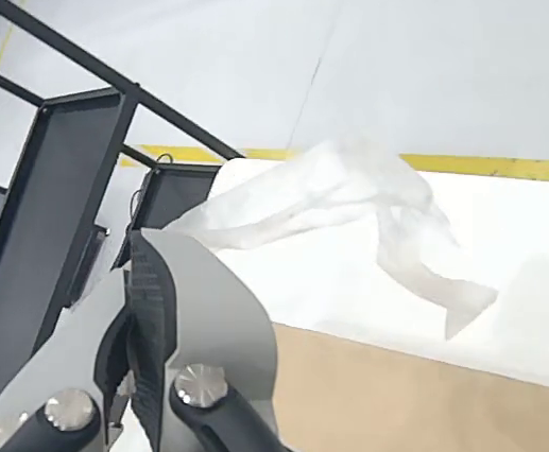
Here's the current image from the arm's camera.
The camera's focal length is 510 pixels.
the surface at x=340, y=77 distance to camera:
157 centimetres.
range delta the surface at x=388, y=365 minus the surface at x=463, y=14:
-104 centimetres.
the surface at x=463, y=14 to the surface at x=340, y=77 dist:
34 centimetres.
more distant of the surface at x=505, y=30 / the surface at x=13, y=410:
The surface at x=505, y=30.
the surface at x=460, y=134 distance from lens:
130 centimetres.
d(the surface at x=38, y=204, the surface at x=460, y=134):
96 centimetres.
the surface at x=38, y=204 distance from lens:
92 centimetres.
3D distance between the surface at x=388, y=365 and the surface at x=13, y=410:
33 centimetres.
